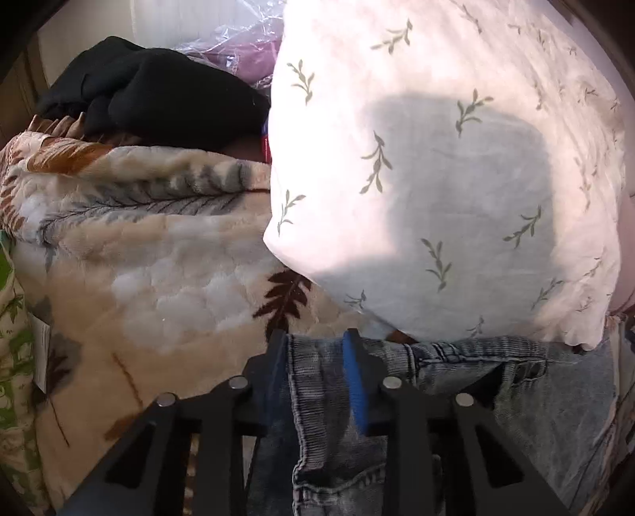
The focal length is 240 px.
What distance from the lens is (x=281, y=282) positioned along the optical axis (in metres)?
0.155

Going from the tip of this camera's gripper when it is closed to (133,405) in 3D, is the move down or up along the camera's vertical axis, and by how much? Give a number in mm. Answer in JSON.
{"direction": "down", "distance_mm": 47}

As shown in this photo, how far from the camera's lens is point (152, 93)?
0.108 meters

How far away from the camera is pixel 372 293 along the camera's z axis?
12.1cm

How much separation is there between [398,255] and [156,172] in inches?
6.43

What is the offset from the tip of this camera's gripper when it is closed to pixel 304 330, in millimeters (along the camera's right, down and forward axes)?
(-5, 1, 17)

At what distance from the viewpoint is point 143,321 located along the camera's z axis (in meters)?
0.123

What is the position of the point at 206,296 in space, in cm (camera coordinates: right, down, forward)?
(-6.5, 1.5, 13.8)

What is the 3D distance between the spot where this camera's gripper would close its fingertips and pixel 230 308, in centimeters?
5.2

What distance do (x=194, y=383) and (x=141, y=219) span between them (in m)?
0.111

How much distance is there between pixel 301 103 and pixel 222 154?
8.4cm

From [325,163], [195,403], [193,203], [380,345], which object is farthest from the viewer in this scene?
[193,203]

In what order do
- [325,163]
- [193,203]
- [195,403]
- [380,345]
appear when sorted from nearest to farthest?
[195,403] → [325,163] → [380,345] → [193,203]

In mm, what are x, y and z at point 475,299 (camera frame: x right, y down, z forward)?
(81, 13, 101)

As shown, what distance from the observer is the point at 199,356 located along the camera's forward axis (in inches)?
4.94

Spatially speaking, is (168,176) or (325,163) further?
(168,176)

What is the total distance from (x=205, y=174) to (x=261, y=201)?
0.044m

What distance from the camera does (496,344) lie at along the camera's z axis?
0.110 m

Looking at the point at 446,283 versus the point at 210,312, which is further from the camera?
the point at 210,312

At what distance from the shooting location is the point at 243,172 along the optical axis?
0.497 ft

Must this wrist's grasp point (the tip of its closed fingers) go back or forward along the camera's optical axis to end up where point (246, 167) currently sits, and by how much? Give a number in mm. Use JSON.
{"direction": "forward", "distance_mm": 21}

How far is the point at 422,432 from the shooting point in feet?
0.173

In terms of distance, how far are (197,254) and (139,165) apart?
83mm

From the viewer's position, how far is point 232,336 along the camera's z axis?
135mm

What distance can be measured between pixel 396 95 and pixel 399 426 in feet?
0.384

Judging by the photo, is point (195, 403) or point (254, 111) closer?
point (195, 403)

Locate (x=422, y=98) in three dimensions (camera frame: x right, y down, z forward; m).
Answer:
(0.044, -0.070, 0.072)
